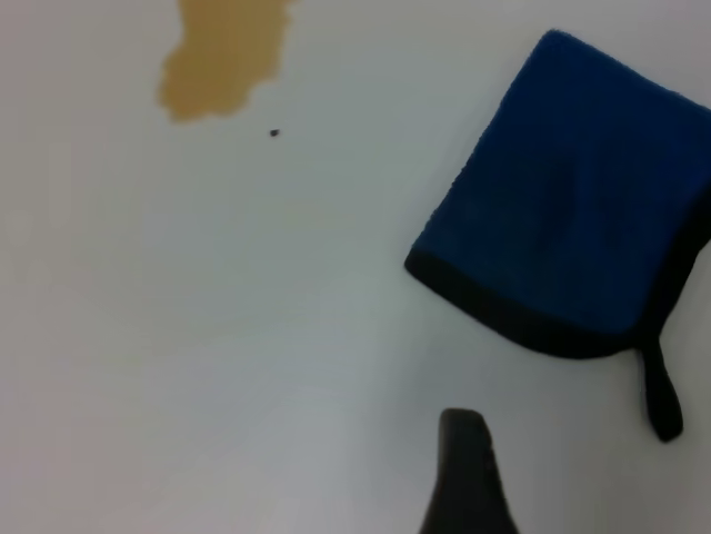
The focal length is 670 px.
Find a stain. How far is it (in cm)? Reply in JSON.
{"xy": [228, 52], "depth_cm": 33.2}
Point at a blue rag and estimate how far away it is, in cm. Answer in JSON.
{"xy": [567, 236], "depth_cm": 29.6}
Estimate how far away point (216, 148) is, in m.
0.323
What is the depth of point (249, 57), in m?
0.331
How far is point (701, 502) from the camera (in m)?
0.284
